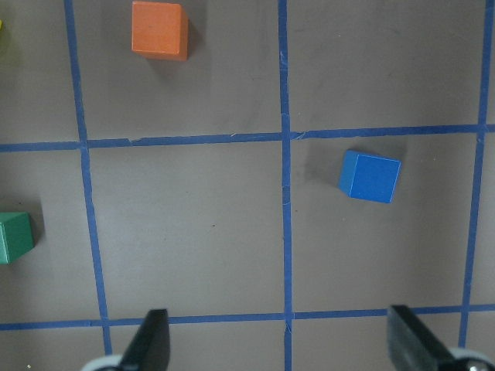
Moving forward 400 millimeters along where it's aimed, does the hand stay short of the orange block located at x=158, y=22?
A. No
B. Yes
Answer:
A
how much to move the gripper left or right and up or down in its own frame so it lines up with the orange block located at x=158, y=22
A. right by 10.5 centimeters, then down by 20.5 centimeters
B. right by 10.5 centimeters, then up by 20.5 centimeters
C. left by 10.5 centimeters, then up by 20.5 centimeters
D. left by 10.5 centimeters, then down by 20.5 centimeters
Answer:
C
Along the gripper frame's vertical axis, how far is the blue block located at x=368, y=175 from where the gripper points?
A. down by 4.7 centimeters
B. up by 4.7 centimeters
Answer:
B
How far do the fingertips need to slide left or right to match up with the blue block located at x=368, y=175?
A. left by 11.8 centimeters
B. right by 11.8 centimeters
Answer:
B
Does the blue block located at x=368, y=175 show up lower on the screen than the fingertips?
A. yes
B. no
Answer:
B
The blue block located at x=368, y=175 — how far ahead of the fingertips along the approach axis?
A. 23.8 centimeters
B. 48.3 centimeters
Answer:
A
